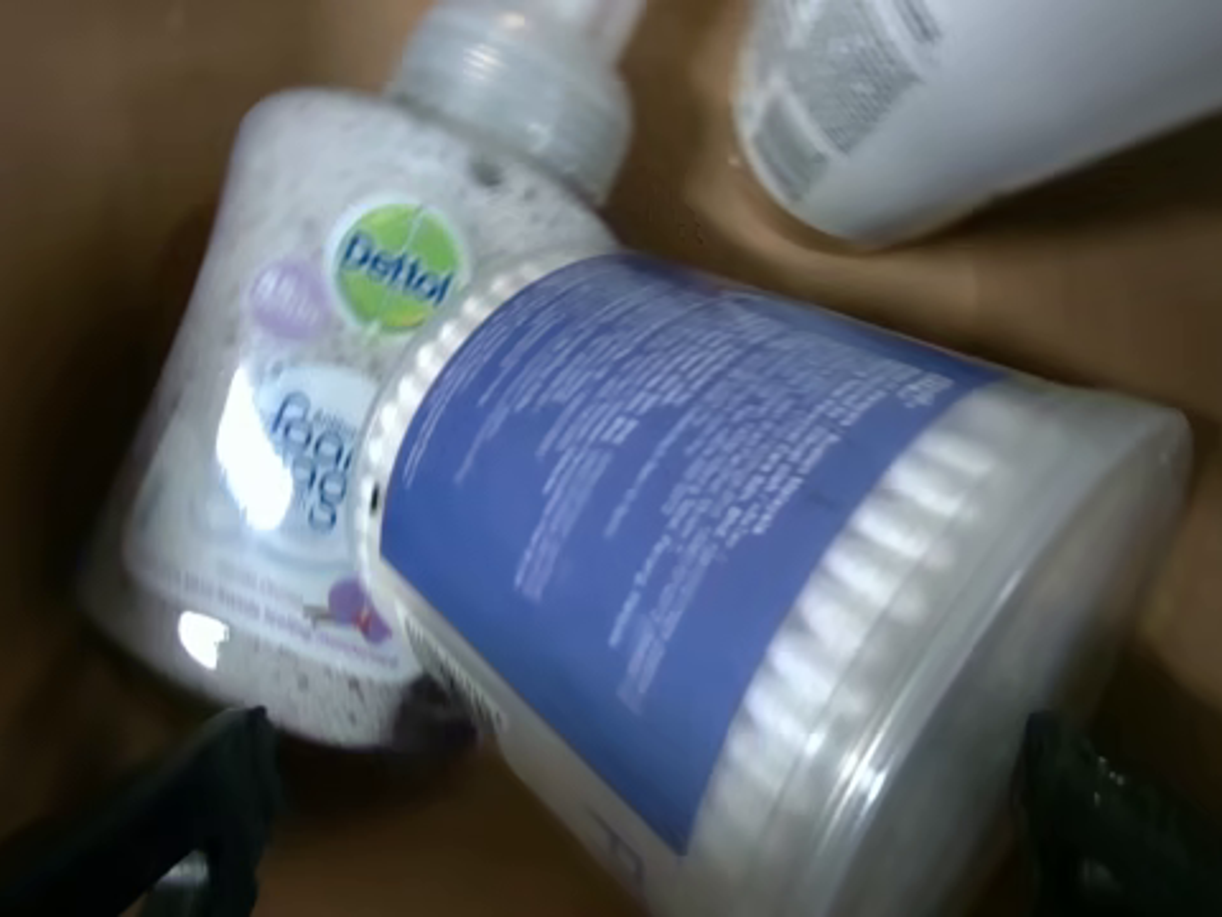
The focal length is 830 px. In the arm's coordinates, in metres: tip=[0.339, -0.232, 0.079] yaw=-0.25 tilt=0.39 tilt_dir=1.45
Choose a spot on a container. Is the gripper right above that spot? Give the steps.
Container: pixel (762, 538)
Where the gripper would land: (642, 753)
Offset right in the picture ≈ 0.013 m
Offset up in the picture ≈ 0.026 m
Picture right, in the arm's axes = (cos(yaw), sin(yaw)) = (cos(-0.25), sin(-0.25)) = (0.969, -0.247)
Picture up, in the arm's axes = (-sin(yaw), cos(yaw)) = (0.247, 0.969)
Move = offset right * picture right + offset up * picture up = 0.013 * (0.969, -0.247) + 0.026 * (0.247, 0.969) = (0.019, 0.022) m
Goal = tip + move = (0.339, -0.232) + (0.019, 0.022) = (0.358, -0.210) m
Distance to move = sqrt(0.019^2 + 0.022^2) = 0.029 m
Lined up (within 0.02 m)? 0.029 >= 0.02, so no
